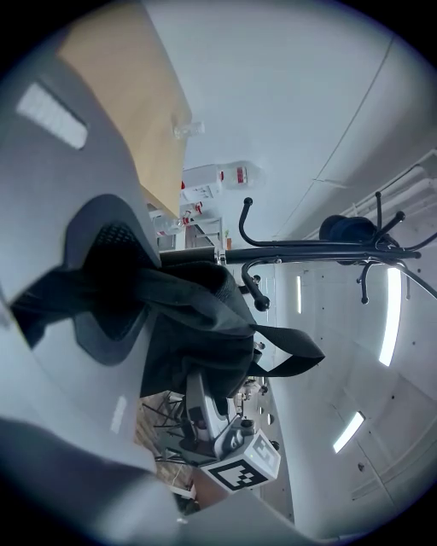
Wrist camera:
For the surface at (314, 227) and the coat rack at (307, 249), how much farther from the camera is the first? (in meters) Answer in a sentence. From the camera, the surface at (314, 227) is more distant than the coat rack at (307, 249) by 2.55 meters.
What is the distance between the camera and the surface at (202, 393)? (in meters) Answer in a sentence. The distance between the lens and the surface at (202, 393) is 0.12 meters.
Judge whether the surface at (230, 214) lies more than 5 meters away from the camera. No.
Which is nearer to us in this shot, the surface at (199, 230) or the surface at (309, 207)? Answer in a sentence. Weighing the surface at (199, 230) against the surface at (309, 207) for camera distance, the nearer is the surface at (309, 207).
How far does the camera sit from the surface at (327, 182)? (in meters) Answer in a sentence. The surface at (327, 182) lies at roughly 1.24 meters from the camera.
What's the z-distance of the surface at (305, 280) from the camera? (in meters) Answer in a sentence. The camera sees the surface at (305, 280) at a depth of 4.21 meters.
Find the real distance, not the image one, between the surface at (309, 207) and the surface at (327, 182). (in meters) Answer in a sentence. The surface at (327, 182) lies at a distance from the surface at (309, 207) of about 0.76 meters.
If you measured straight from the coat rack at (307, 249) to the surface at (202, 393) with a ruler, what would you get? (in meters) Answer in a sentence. As the crow flies, the coat rack at (307, 249) to the surface at (202, 393) is 0.30 meters.
